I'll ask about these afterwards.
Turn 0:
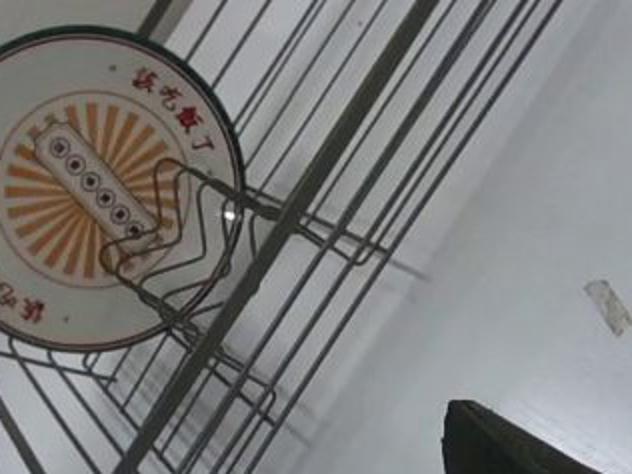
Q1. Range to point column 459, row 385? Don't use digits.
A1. Three hundred eighty-four millimetres.

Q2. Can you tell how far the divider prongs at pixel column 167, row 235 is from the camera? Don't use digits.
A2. Four hundred fifty-nine millimetres.

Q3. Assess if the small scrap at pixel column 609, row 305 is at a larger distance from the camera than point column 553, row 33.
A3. No.

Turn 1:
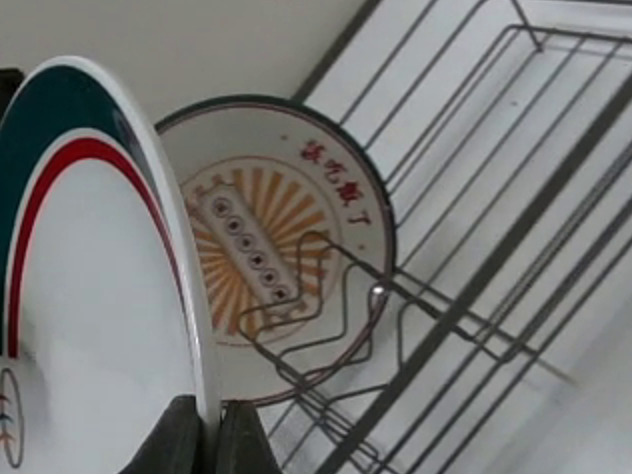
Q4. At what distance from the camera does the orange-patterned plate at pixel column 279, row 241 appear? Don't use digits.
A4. Five hundred twelve millimetres.

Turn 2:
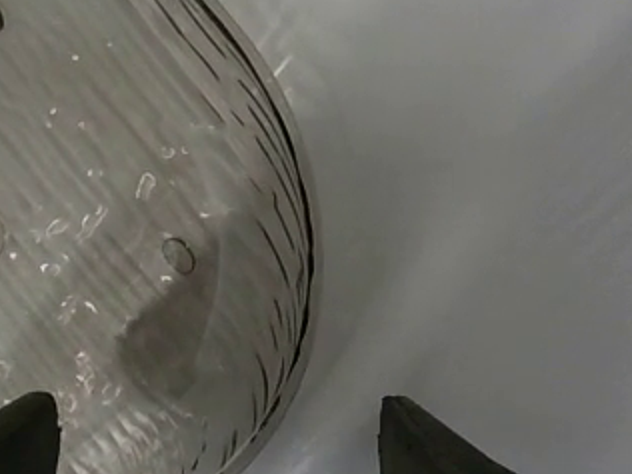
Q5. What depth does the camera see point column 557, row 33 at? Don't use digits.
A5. One hundred forty-two millimetres.

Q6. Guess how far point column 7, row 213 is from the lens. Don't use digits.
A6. One hundred sixty-two millimetres.

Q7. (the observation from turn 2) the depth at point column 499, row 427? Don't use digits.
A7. One hundred fifty-one millimetres.

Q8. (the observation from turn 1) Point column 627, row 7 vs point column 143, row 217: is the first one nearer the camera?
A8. No.

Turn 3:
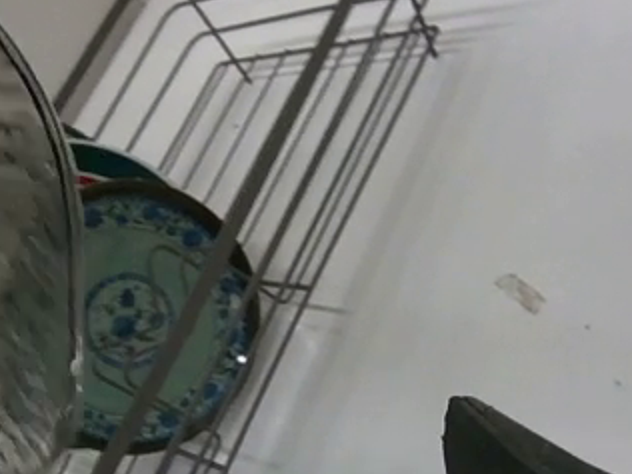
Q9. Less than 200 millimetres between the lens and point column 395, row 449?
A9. No.

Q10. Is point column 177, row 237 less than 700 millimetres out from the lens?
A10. Yes.

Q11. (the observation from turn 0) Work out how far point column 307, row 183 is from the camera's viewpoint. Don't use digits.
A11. Three hundred fifty-two millimetres.

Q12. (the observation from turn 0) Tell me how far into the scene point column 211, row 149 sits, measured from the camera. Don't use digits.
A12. Four hundred fifty-nine millimetres.

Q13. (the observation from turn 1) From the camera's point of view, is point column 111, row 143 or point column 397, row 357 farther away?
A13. Point column 397, row 357.

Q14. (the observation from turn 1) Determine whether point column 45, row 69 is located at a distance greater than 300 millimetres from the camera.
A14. No.

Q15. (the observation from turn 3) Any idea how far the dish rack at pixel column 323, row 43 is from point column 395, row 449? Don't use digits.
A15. Two hundred five millimetres.

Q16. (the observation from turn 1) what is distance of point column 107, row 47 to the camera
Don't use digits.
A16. Seven hundred sixteen millimetres.

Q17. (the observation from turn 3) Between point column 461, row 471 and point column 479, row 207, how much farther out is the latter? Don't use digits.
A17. Two hundred ninety-nine millimetres.

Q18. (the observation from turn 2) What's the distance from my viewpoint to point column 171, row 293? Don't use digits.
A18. One hundred fifty-six millimetres.

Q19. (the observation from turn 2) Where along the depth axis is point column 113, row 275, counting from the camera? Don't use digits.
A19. One hundred fifty-nine millimetres.

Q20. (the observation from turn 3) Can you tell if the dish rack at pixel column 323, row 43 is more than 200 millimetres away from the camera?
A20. Yes.

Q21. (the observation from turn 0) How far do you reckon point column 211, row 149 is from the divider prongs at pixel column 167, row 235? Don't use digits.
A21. Fifty-six millimetres.

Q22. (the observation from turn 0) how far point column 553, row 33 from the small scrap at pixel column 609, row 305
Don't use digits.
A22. One hundred seventy-five millimetres.

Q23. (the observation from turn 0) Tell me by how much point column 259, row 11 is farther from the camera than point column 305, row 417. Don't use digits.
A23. Two hundred fifty-two millimetres.

